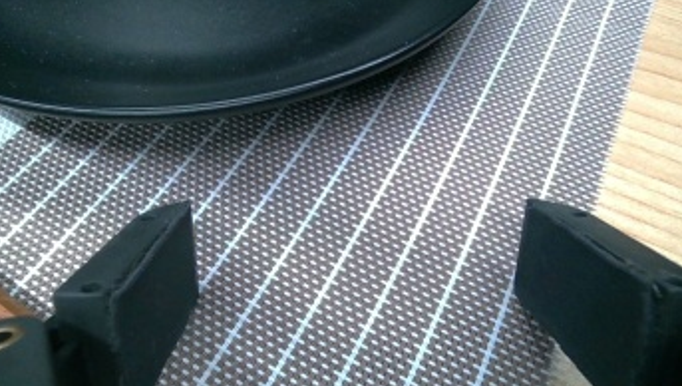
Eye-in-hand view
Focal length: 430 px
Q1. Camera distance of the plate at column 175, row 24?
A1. The plate at column 175, row 24 sits about 0.138 meters away.

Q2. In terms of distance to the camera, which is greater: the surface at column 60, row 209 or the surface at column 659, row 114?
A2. Looks like the surface at column 659, row 114.

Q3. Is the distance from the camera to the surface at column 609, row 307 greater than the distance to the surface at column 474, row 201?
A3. no

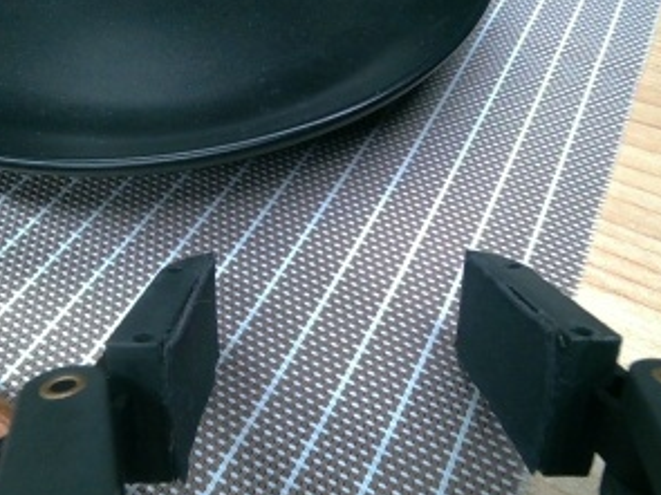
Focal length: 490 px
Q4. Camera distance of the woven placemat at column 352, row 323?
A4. The woven placemat at column 352, row 323 sits about 0.111 meters away.

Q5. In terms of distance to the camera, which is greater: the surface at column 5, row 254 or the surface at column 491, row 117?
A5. Looks like the surface at column 491, row 117.

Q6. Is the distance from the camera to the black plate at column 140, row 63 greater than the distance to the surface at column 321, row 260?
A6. yes

